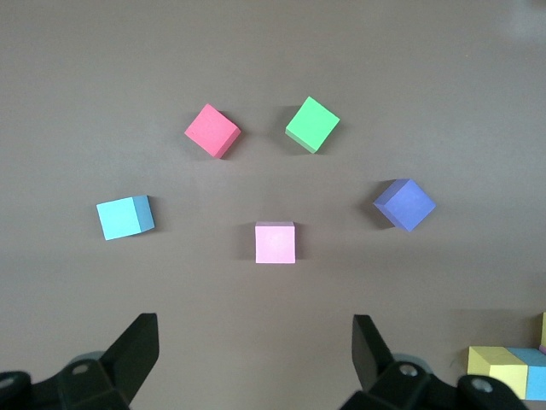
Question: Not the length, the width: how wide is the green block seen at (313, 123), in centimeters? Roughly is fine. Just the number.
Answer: 6

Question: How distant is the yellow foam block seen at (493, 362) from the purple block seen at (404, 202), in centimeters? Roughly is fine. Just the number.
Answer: 32

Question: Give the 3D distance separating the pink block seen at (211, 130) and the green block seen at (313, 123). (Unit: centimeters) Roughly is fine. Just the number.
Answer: 16

